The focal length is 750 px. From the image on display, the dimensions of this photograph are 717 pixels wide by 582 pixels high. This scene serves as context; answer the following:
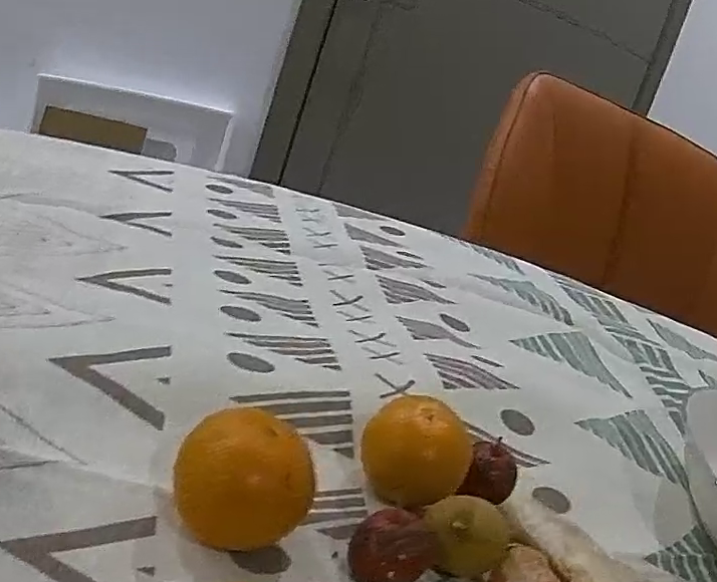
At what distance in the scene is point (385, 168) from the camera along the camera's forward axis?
5.799ft

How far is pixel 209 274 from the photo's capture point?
361 millimetres

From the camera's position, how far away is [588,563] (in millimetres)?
223

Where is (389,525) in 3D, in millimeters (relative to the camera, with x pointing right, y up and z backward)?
(10, -67, -210)

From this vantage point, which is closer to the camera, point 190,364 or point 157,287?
point 190,364

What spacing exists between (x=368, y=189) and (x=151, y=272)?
146.5 centimetres

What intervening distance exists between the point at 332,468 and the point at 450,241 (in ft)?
1.071

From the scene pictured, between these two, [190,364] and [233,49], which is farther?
[233,49]

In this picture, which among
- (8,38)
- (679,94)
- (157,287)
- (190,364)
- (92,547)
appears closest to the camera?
(92,547)

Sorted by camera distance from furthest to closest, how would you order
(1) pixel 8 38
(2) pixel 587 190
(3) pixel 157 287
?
(1) pixel 8 38 > (2) pixel 587 190 > (3) pixel 157 287

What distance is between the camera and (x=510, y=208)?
2.476ft

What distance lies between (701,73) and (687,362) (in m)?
1.361

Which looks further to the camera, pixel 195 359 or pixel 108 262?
pixel 108 262

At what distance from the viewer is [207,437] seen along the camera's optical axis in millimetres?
197

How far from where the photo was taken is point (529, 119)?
779mm

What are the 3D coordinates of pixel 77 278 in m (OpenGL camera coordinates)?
(-0.122, 0.008, -0.312)

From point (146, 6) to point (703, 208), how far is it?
122.6 centimetres

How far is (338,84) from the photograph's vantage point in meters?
1.677

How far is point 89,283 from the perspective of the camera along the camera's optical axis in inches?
12.33

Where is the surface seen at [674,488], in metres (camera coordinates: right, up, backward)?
(0.156, -0.089, -0.333)

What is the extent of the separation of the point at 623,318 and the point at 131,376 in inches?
16.58

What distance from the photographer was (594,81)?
1.748 metres

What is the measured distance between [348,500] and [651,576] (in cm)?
12.8
